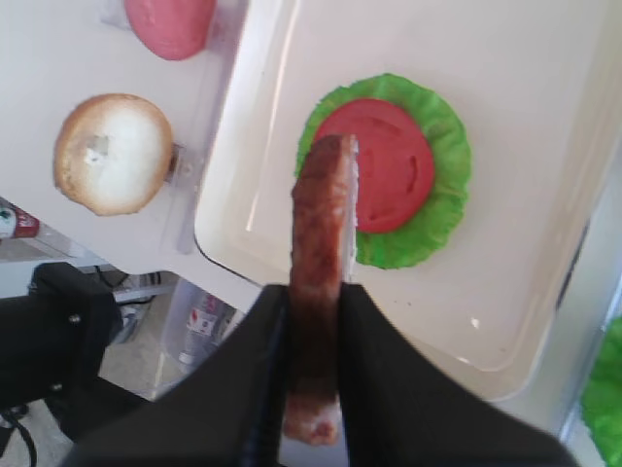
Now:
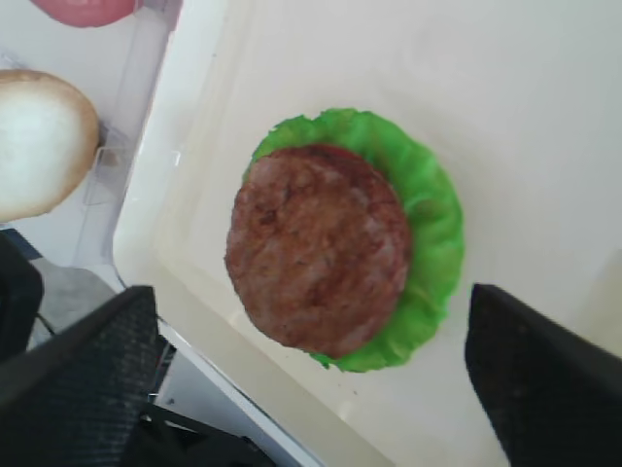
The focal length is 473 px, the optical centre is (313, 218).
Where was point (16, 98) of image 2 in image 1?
[123, 113]
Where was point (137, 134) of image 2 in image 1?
[208, 139]
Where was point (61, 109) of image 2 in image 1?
[150, 125]
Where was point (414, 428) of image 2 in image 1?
[455, 316]
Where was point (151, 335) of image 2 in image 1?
on the gripper
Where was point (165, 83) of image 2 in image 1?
[232, 92]
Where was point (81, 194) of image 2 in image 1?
[154, 205]
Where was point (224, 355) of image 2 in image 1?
hidden
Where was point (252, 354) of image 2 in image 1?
hidden
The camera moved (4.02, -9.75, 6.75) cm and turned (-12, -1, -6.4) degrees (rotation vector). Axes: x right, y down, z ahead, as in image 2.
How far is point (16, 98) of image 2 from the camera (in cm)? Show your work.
In image 1: (123, 113)
Lens distortion: small
Corrected for the turn = (123, 113) rotated by (12, 1, 6.4) degrees = (138, -19)
Shift in x = 138 - 16 = 122 px
Pixels from centre = 138 - 313 = -175 px
Depth = (focal length * move right - pixels from centre * move ahead) / shift = (473 * 4.02 - (-175) * 6.75) / 122 = (1901.46 - (-1181.25)) / 122 = 3082.71 / 122 = 25.3 cm
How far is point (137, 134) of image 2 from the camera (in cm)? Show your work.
In image 1: (208, 139)
Lens distortion: small
Corrected for the turn = (208, 139) rotated by (12, 1, 6.4) degrees = (226, 21)
Shift in y = 21 - 134 = -113 px
Pixels from centre = 21 - 218 = -197 px
Depth = (focal length * move down - pixels from centre * move ahead) / shift = (473 * (-9.75) - (-197) * 6.75) / (-113) = (-4611.75 - (-1329.75)) / (-113) = -3282 / (-113) = 29.0 cm
